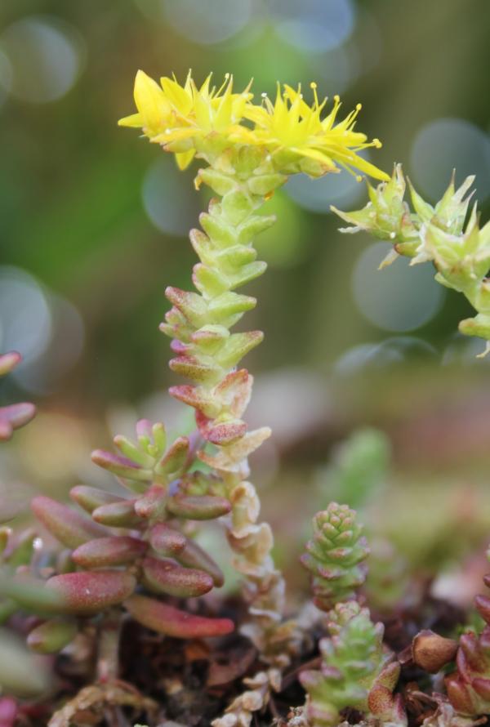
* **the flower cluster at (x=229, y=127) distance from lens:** 10.9 cm.
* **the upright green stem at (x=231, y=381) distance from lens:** 11.0 cm.
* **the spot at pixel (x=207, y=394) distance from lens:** 11.1 cm.
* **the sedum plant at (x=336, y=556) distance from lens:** 11.1 cm.
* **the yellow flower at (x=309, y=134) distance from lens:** 11.0 cm.
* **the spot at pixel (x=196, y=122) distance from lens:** 11.0 cm.
